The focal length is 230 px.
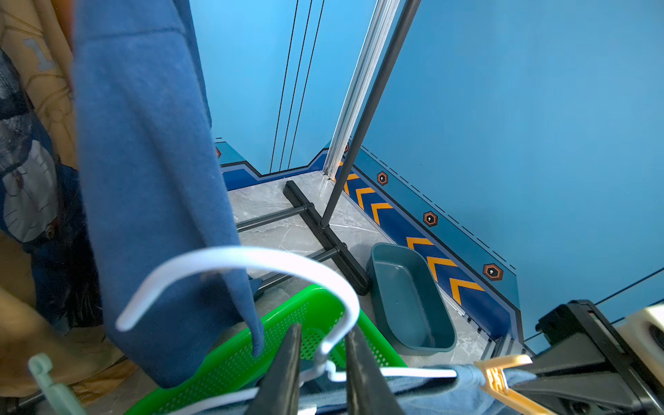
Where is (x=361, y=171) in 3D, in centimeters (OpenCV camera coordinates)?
(13.6, -11.4, 86.4)

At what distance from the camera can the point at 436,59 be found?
0.595 metres

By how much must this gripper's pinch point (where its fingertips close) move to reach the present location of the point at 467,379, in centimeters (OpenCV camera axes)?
(9.7, 6.2, 6.3)

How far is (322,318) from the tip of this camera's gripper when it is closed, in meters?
0.404

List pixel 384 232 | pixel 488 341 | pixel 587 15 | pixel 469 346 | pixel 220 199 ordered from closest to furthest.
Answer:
pixel 220 199 → pixel 587 15 → pixel 469 346 → pixel 488 341 → pixel 384 232

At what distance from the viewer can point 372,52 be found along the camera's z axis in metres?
0.696

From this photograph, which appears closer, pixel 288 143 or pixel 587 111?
pixel 587 111

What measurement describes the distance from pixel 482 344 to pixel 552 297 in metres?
0.188

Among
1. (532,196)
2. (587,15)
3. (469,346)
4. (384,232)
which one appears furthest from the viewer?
(384,232)

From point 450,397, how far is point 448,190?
57.2 centimetres

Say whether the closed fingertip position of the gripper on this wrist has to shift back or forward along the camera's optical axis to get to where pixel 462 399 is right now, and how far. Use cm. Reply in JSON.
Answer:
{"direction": "forward", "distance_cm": 7.5}

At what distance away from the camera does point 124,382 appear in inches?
13.41

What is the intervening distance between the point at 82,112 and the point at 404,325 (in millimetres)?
614

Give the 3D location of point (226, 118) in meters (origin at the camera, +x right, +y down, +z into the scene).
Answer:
(-0.243, -0.195, 0.569)

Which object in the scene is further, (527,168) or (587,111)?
(527,168)

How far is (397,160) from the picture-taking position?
74.4 cm

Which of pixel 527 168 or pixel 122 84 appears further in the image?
pixel 527 168

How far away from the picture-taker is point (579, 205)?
469mm

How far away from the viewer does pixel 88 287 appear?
12.83 inches

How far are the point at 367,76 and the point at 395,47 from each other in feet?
1.231

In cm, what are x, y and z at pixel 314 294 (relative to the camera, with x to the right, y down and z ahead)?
(-1.9, 15.7, 43.0)

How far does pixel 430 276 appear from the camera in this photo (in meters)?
0.598

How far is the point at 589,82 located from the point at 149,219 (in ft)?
2.229

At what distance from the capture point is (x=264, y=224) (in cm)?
63.4

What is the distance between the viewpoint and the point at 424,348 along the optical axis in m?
0.449

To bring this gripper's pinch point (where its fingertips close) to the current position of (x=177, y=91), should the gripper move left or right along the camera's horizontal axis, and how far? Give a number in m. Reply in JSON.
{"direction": "left", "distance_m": 0.049}

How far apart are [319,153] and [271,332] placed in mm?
641
